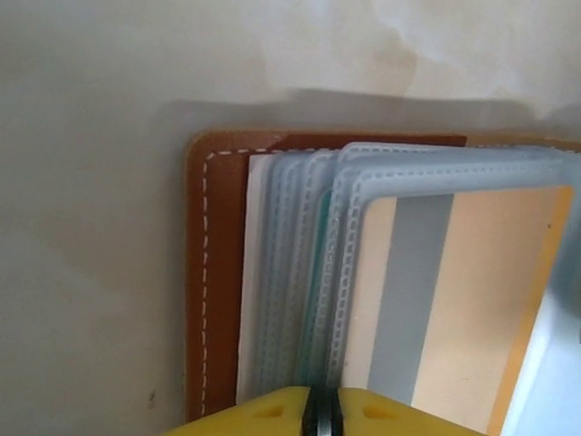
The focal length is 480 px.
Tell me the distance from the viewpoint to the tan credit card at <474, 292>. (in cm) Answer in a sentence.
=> The tan credit card at <474, 292> sits 9.7 centimeters from the camera.
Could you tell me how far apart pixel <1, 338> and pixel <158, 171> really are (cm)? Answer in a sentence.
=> The distance from pixel <1, 338> to pixel <158, 171> is 3.4 centimeters.
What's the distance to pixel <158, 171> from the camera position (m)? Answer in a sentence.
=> Pixel <158, 171> sits 0.075 meters from the camera.
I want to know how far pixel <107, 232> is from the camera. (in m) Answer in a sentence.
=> Pixel <107, 232> sits 0.075 meters from the camera.
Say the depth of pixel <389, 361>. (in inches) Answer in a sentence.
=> Measured from the camera, pixel <389, 361> is 3.7 inches away.
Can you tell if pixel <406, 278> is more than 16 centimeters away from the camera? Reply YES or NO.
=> NO
